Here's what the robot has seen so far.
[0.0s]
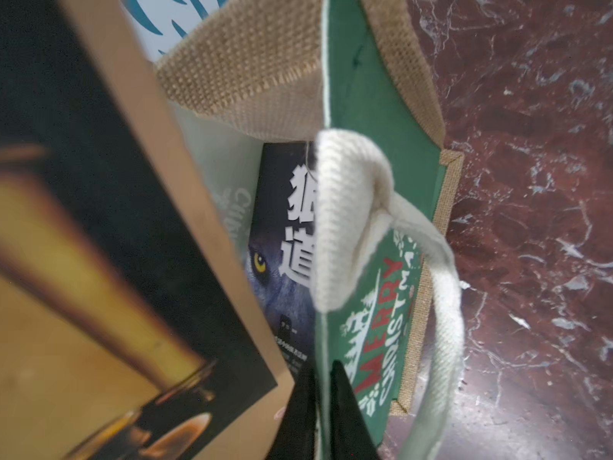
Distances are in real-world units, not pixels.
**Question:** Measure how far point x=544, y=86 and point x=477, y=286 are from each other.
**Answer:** About 17.1 cm.

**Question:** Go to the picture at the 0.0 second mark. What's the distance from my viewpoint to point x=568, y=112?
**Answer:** About 19.8 cm.

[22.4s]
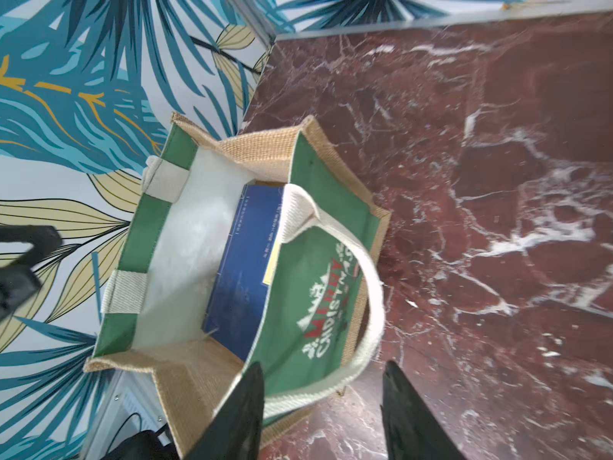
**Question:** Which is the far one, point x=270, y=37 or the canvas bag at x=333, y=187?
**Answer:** Point x=270, y=37.

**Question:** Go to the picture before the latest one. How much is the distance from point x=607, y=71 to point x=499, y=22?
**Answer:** About 9.4 cm.

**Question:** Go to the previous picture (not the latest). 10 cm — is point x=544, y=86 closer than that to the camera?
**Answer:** No.

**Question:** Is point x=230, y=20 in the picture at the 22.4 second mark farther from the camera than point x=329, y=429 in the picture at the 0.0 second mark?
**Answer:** Yes.

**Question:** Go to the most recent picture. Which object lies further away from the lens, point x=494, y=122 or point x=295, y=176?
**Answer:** Point x=494, y=122.

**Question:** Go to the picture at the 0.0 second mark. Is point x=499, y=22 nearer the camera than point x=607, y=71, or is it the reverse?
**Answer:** Point x=607, y=71.

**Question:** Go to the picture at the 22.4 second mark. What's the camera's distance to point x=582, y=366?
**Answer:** About 24.4 cm.

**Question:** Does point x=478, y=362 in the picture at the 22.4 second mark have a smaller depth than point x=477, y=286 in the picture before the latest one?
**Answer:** No.

